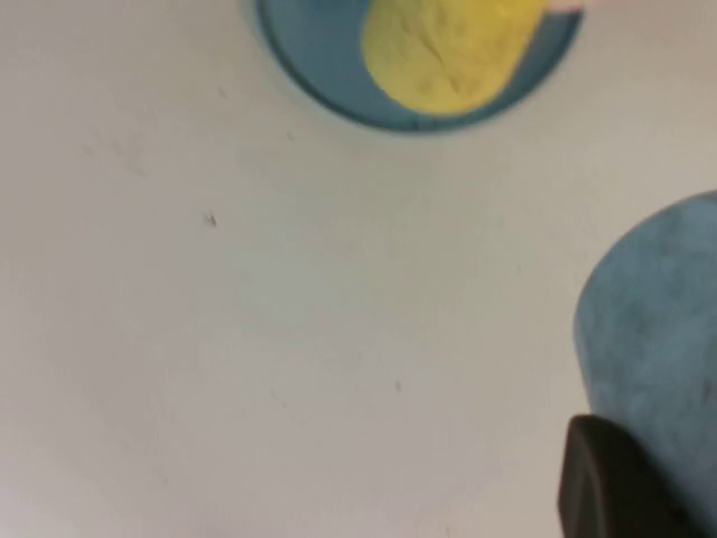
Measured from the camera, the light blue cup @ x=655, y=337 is 4 in away.
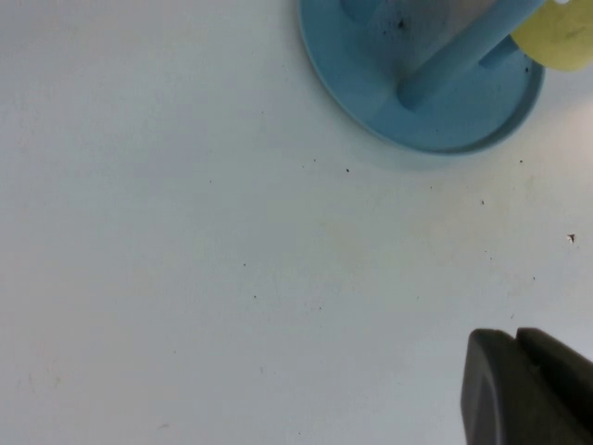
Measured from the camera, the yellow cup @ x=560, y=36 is 13 in away.
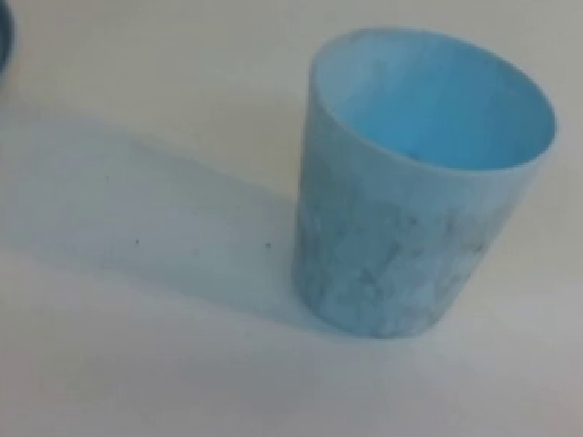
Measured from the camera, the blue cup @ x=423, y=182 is 10 in away.
